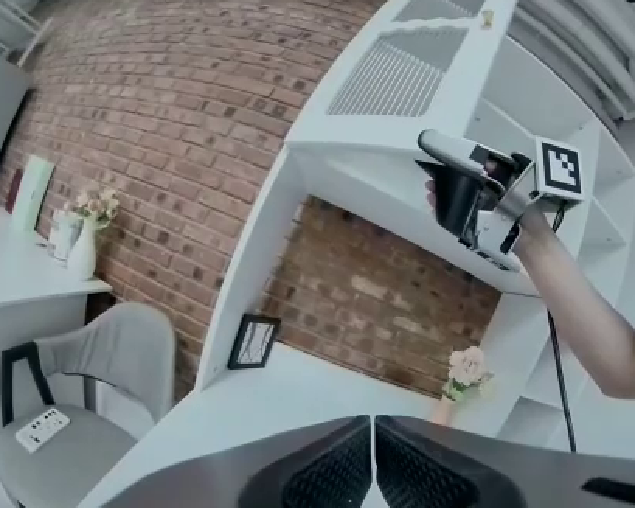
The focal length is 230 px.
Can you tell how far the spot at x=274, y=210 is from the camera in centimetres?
50.1 cm
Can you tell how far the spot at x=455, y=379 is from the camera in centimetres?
46.4 cm
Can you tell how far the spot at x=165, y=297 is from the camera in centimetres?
76.8 cm
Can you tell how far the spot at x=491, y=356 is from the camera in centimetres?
51.6 cm
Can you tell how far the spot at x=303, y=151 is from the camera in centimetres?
43.6 cm
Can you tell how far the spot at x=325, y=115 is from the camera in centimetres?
42.3 cm
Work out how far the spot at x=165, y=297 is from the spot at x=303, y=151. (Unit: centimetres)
67.7 cm
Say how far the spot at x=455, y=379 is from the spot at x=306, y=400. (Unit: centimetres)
40.0 cm
